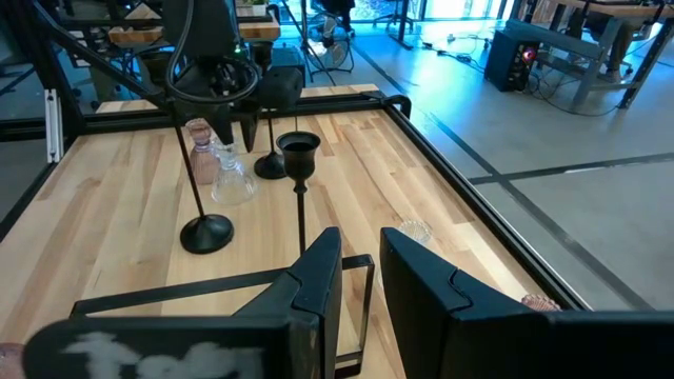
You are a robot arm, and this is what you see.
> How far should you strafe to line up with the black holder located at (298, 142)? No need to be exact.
left by 0.04m
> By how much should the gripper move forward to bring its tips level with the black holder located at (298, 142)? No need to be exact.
0.17m
